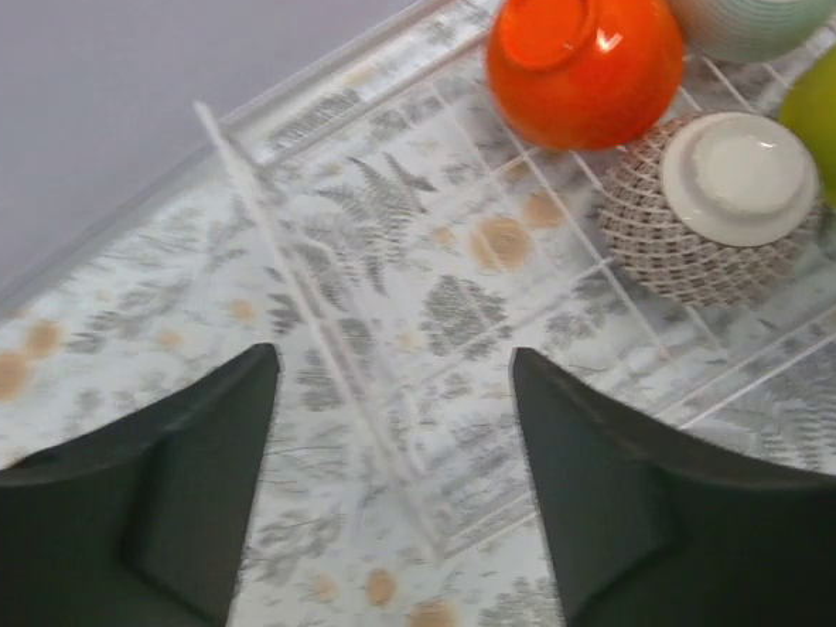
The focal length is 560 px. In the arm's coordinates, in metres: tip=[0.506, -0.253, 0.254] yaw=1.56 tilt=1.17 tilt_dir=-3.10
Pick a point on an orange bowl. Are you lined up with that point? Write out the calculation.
Orange bowl: pixel (584, 50)
Where the gripper would land if it went straight down: (440, 417)
Error right in the picture ≈ 0.085 m
Error up in the picture ≈ 0.180 m
Picture right, in the arm's axes = (cos(yaw), sin(yaw)) = (cos(1.56), sin(1.56)) = (0.011, 1.000)
Picture up, in the arm's axes = (-sin(yaw), cos(yaw)) = (-1.000, 0.011)
Move = error right · picture right + error up · picture up = 0.085 · (0.011, 1.000) + 0.180 · (-1.000, 0.011) = (-0.179, 0.087) m
New position = tip + move = (0.506, -0.253) + (-0.179, 0.087) = (0.327, -0.166) m
Length of the move = √((-0.179)² + 0.087²) = 0.199 m
Lined up (within 0.02 m)? 0.199 ≥ 0.02, so no
